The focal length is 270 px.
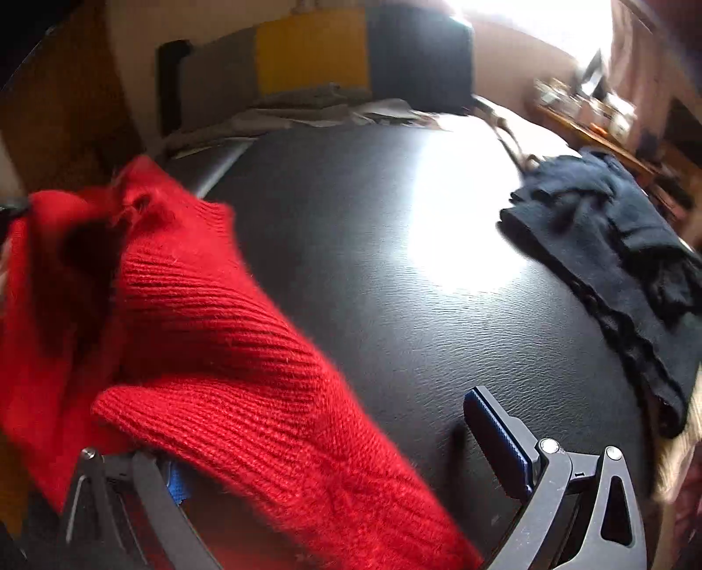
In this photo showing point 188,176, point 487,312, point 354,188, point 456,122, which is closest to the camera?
point 487,312

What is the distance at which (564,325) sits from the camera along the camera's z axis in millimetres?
144

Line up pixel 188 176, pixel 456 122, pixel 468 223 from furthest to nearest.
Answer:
pixel 456 122 → pixel 188 176 → pixel 468 223

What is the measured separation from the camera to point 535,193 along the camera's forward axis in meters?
0.196

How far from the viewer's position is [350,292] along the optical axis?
7.10 inches

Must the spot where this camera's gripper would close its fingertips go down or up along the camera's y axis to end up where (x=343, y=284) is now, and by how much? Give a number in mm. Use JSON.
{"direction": "up", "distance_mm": 52}

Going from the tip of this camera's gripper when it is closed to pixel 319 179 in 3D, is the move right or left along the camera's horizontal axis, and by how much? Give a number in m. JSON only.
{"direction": "left", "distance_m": 0.036}

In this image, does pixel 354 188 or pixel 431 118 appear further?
pixel 431 118

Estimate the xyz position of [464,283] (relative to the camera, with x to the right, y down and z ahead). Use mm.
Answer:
(79, -16, 175)

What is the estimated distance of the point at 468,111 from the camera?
2.070 ft

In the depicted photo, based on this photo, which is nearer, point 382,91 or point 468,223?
point 468,223

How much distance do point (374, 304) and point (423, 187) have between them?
6.21 inches

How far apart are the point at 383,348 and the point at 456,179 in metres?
0.221

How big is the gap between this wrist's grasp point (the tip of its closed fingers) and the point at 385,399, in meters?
0.022

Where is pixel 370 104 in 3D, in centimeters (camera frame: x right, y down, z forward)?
(6.0, -59.8, 63.3)

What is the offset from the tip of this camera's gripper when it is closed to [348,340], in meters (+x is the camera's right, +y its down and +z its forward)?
(-0.003, -0.017, 0.029)

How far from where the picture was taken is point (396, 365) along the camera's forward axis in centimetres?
14.6

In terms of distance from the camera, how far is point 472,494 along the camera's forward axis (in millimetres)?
97

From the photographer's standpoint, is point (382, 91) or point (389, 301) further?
point (382, 91)

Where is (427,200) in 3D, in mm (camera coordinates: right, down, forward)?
(74, -102, 238)

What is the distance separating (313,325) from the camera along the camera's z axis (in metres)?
0.166

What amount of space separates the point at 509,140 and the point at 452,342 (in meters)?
0.384

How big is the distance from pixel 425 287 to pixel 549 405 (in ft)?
0.369

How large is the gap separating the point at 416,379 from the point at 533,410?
0.238 ft

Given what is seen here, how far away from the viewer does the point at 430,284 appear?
0.583 feet

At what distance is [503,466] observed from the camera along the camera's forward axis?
66mm
